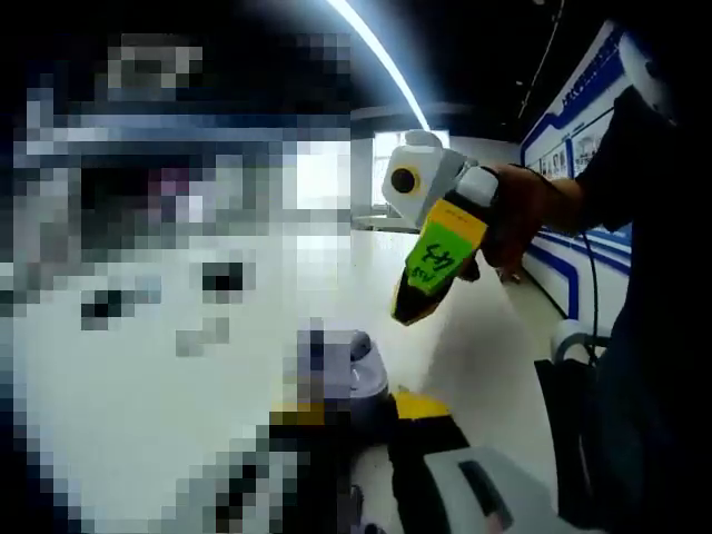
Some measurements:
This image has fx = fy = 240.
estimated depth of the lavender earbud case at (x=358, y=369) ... 101 mm
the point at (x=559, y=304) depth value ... 1802 mm
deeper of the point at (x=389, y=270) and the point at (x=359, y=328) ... The point at (x=389, y=270)
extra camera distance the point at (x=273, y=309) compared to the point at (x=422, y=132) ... 42 mm
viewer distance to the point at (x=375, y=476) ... 71 mm
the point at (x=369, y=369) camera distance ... 101 mm
